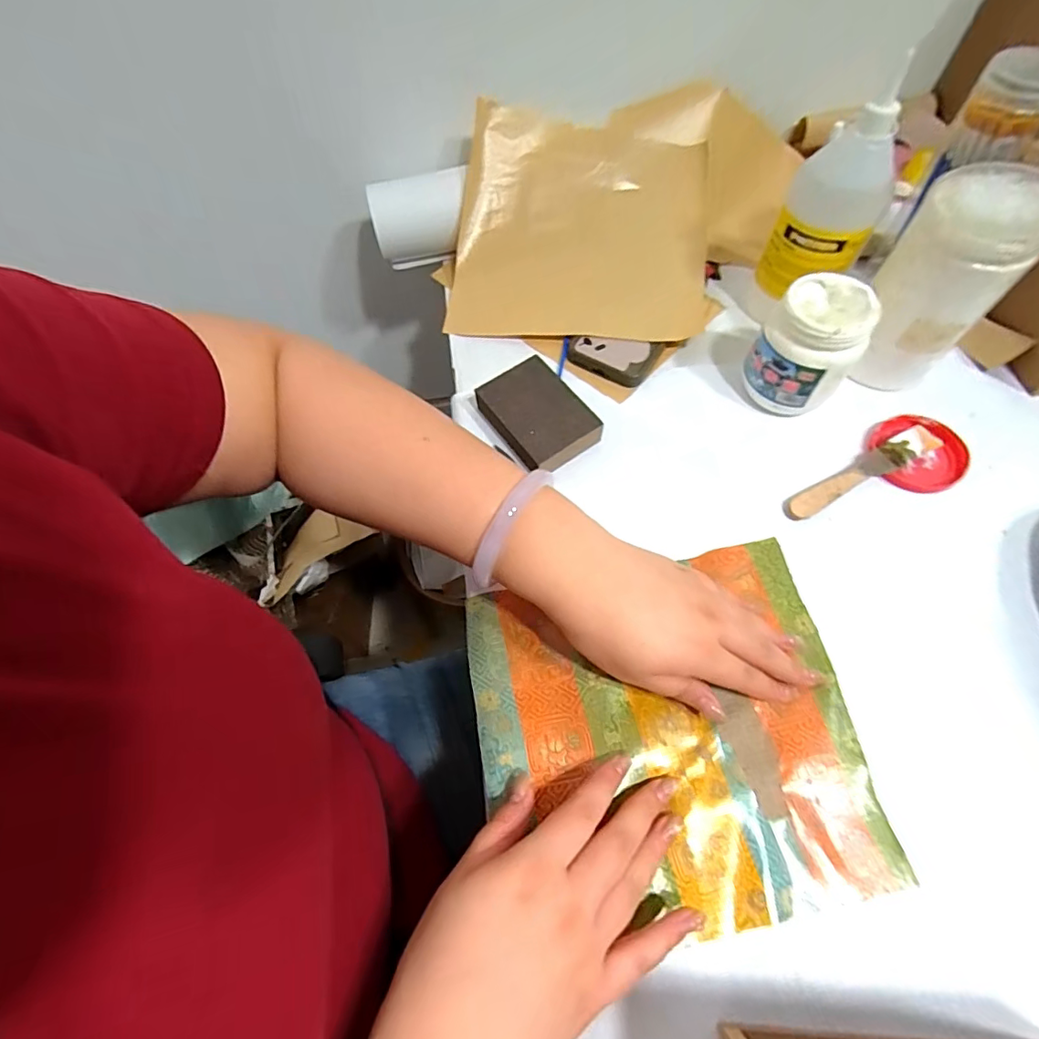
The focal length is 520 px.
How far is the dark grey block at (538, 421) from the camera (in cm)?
45.1
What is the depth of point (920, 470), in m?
0.425
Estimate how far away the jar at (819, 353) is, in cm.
42.8
